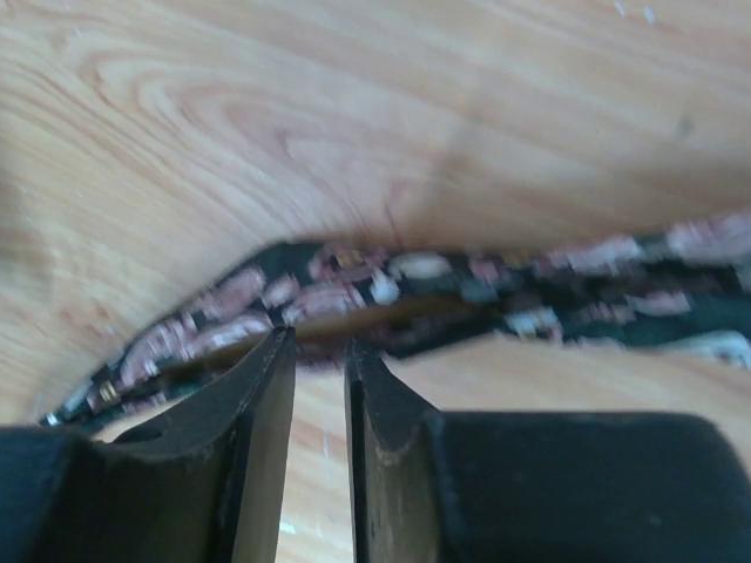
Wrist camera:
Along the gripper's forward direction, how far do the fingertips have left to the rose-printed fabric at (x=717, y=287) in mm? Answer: about 5 mm
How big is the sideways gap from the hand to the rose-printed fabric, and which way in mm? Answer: 111 mm to the right
